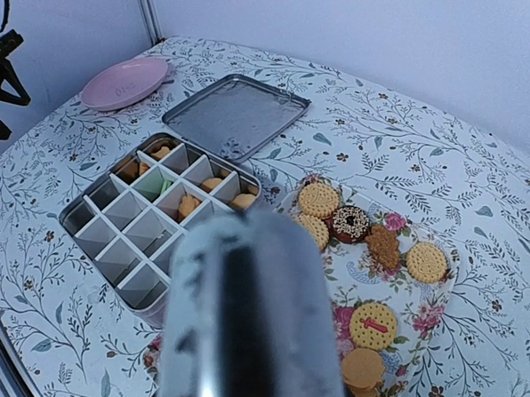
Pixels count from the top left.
fingertips to the grey divided box at x=140, y=226 (millimetres): 245
